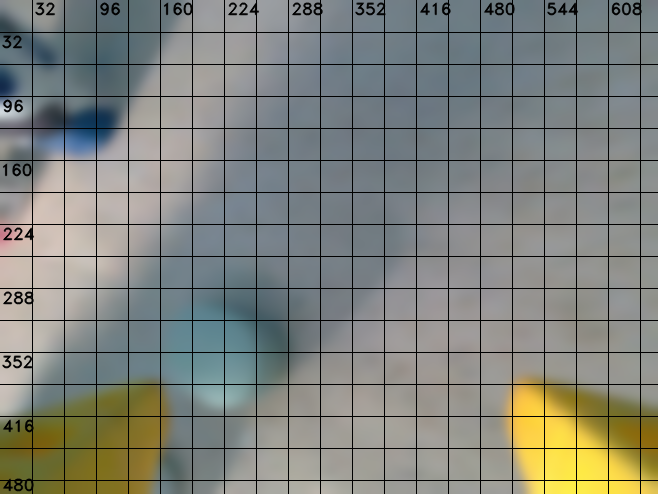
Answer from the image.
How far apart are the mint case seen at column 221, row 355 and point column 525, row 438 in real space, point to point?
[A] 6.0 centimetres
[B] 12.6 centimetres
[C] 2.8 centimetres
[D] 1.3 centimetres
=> [B]
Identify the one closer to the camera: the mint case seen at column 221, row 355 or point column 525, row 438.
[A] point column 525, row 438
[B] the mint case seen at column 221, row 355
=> [A]
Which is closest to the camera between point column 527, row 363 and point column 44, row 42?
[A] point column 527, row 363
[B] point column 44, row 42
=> [A]
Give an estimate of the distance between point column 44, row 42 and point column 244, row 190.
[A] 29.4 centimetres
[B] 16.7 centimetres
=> [B]
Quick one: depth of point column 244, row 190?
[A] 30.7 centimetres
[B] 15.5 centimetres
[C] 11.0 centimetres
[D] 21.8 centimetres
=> [D]
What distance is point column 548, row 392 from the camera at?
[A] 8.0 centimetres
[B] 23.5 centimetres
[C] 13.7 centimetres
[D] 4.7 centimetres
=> [A]
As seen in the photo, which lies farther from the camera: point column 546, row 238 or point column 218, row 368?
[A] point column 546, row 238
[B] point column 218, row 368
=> [B]
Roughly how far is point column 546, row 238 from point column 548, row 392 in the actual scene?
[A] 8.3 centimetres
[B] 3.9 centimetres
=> [A]
